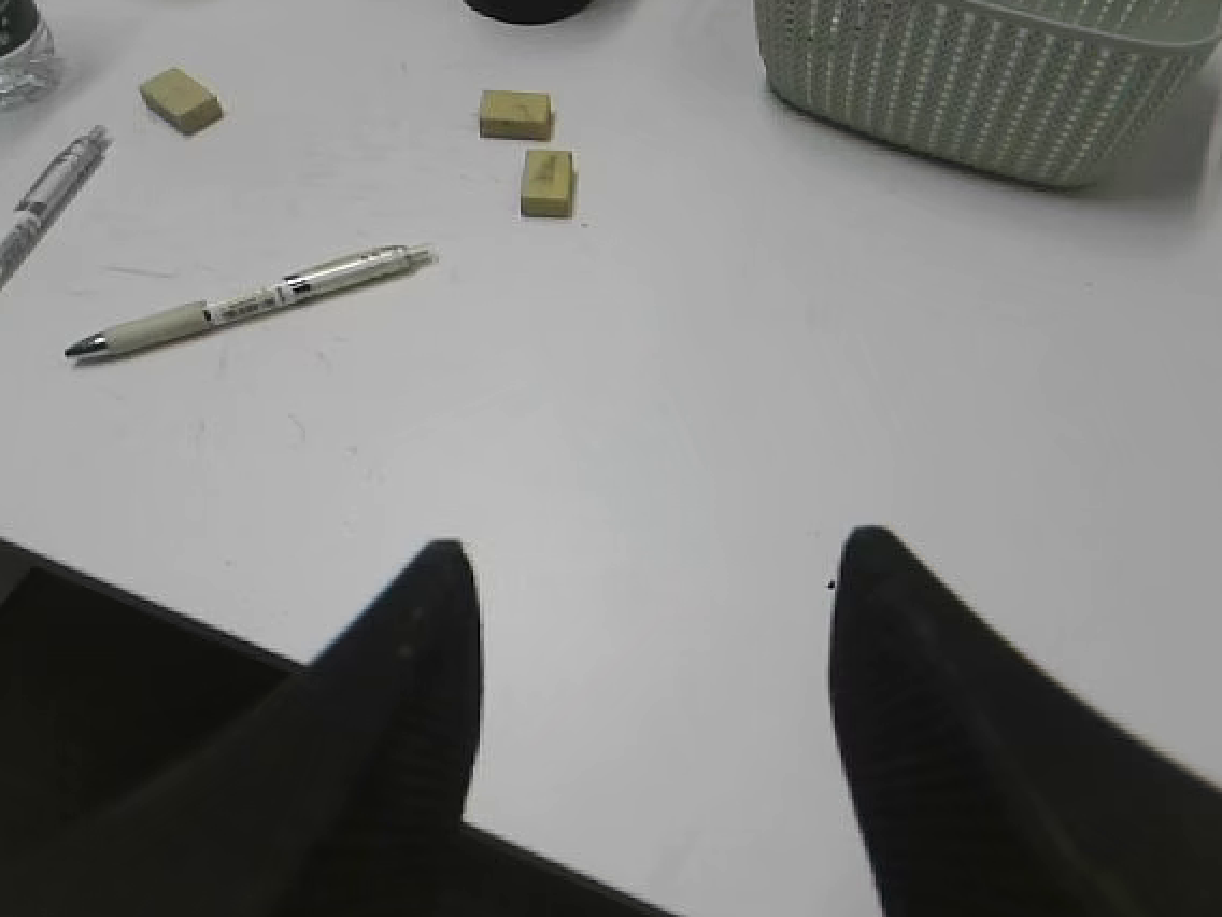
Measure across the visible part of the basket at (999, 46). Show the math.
Real span: about 18.8 cm
Edge pixels: (762, 52), (1210, 52)
Span in the image = 1210 - 762 = 448 px
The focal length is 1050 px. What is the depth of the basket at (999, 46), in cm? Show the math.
Distance from the camera = focal length * real span / span in the image = 1050 * 18.8 / 448 = 44.1 cm
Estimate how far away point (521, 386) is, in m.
0.414
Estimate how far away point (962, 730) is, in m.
0.081
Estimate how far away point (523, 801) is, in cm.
32.3
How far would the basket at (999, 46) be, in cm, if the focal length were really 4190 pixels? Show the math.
Distance from the camera = focal length * real span / span in the image = 4190 * 18.8 / 448 = 175.8 cm
